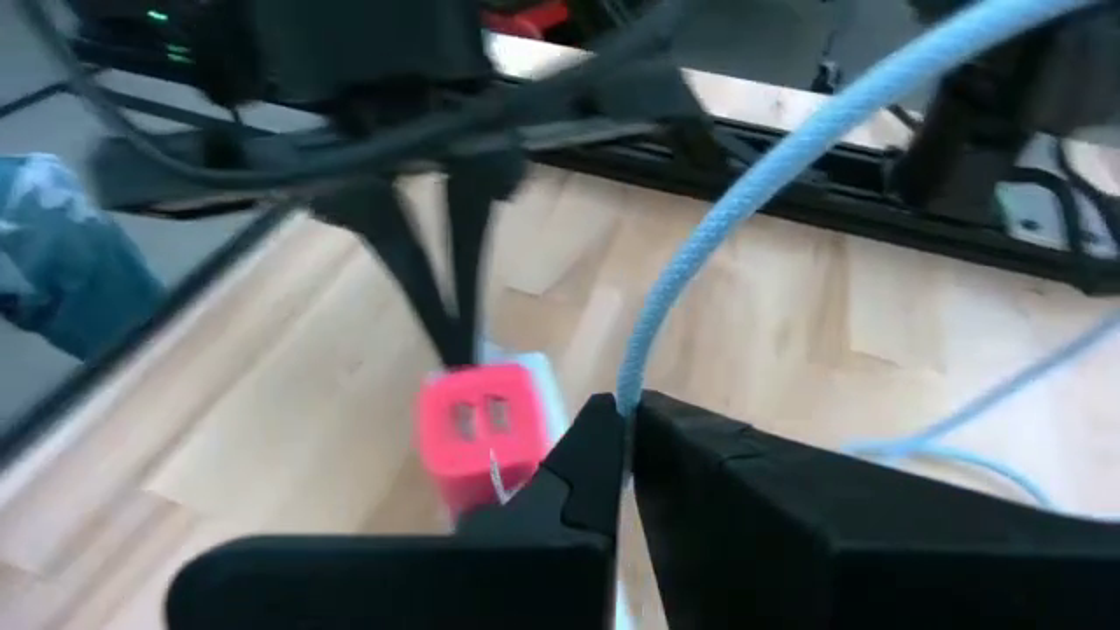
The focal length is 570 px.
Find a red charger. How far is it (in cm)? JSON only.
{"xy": [480, 419], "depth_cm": 15.3}
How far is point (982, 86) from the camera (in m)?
0.273
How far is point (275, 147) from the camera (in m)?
0.171
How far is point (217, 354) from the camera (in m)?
0.253
